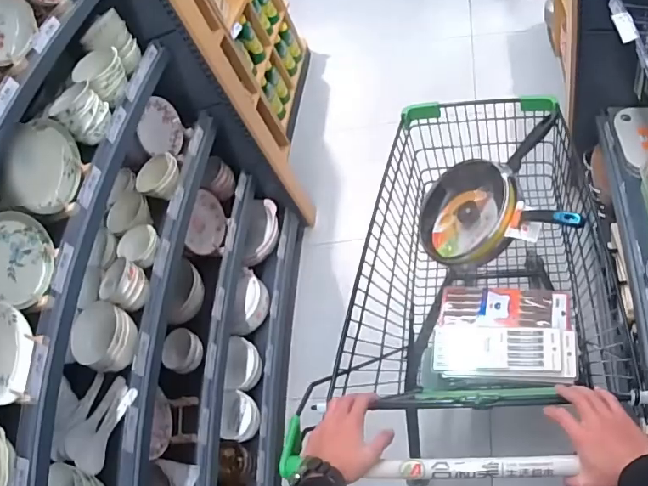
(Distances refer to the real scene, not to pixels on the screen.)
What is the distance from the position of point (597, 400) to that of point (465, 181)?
2.505 ft

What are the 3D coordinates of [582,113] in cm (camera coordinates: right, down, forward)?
(80.2, -46.1, 154.1)

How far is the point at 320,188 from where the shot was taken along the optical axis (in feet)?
7.705

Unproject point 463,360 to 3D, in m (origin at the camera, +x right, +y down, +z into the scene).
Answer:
(0.304, 0.254, 1.095)

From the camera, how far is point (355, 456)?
608 millimetres

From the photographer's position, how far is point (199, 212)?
1.686 metres

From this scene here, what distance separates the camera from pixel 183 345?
1483 mm

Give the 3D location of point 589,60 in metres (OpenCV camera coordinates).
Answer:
(0.730, -0.585, 1.357)

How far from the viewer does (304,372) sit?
1861mm

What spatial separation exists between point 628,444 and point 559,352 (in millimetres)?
583

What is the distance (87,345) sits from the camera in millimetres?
1184

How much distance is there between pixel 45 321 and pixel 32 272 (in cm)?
13.7

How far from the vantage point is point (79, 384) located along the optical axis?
1201mm

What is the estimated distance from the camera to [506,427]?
1.510 metres

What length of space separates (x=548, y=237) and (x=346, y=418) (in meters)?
0.834

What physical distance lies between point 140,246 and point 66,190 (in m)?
0.266

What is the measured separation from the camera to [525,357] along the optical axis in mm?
1047
